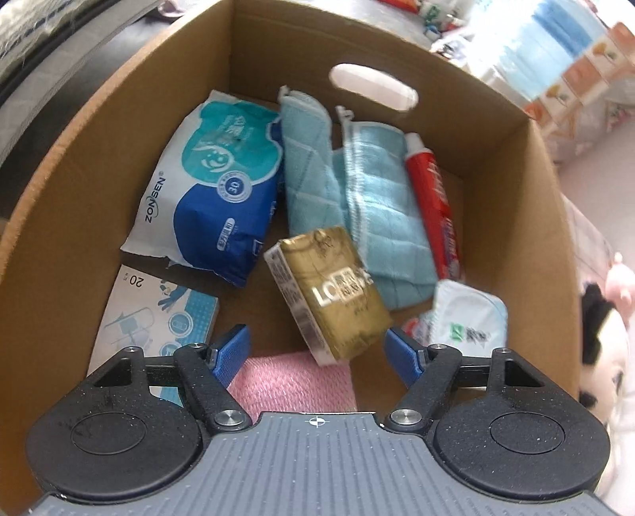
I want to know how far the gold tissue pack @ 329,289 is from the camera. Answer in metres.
0.158 m, roughly.
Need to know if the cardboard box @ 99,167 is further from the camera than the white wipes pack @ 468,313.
Nope.
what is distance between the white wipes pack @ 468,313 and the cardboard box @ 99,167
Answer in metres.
0.213 m
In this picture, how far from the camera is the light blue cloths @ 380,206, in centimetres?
That's 21.3 cm.
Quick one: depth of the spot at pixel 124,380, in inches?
About 2.9 in.
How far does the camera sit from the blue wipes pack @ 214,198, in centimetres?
Close to 15.6 cm.
